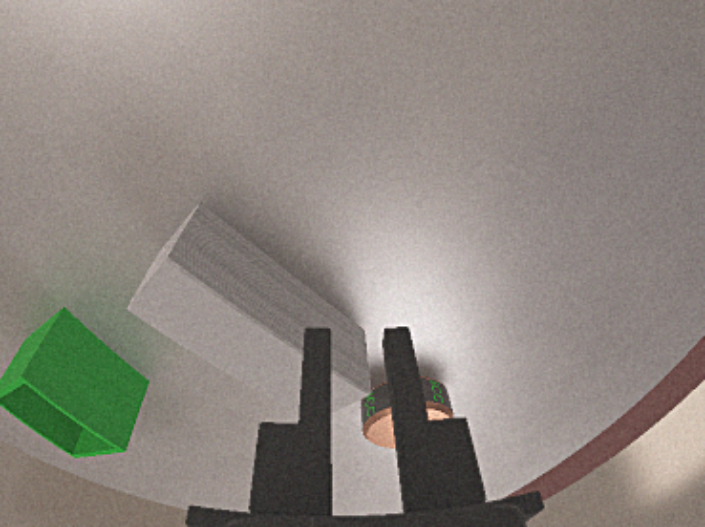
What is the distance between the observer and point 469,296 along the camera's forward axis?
262mm

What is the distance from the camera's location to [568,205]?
220 millimetres

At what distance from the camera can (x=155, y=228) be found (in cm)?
21.3

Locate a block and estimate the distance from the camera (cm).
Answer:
(245, 312), 18.1 cm

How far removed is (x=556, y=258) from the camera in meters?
0.247

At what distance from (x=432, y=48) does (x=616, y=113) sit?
5.14 inches

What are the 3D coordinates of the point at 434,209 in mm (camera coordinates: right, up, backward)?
(50, 33, -218)

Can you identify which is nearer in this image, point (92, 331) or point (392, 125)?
point (392, 125)

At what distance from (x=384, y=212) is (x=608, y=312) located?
246mm

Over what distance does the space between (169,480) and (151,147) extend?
547mm

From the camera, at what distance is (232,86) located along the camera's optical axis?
0.550 feet

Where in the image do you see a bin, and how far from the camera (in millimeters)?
(73, 388), 226 millimeters

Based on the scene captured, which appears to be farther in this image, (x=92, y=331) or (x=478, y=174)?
(x=92, y=331)

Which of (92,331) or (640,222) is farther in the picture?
(92,331)

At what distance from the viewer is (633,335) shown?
317 mm

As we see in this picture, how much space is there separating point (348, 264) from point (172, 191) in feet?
0.393

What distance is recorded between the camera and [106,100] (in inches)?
6.34

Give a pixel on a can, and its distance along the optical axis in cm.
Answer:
(381, 411), 29.3 cm

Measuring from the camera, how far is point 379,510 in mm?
576

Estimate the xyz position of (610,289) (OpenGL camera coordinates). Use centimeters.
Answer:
(22.8, -2.3, -27.1)
